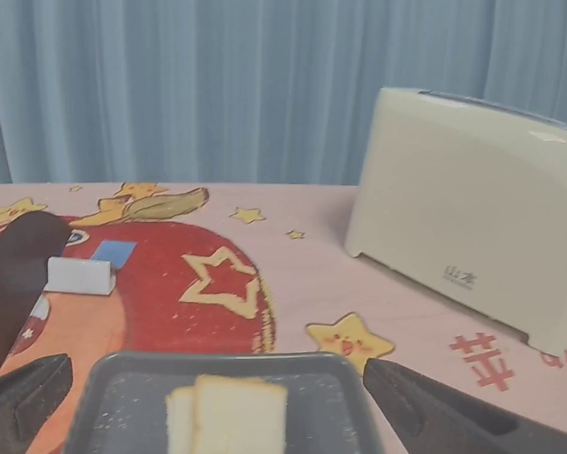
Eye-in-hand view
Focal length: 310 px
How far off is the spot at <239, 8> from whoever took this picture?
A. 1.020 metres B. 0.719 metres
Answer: B
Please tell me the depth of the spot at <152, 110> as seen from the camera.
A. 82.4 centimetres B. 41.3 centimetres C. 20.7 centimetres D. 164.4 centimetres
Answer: A
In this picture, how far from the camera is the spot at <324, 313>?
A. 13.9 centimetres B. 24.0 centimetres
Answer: B
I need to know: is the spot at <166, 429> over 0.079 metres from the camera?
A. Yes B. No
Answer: A
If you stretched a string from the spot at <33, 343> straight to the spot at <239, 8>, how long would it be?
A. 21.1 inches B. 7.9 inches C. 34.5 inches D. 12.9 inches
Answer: C
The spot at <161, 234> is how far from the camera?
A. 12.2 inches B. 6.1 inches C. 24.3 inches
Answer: A
